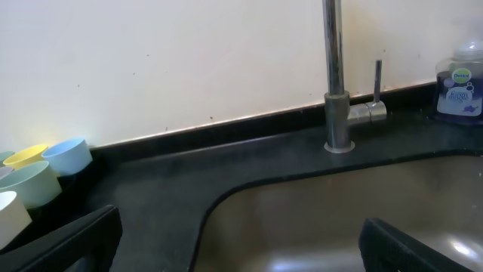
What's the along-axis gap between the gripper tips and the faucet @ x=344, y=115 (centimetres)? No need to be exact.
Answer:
30
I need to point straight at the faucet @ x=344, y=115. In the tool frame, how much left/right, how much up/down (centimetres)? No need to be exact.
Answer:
right: 16, then down: 8
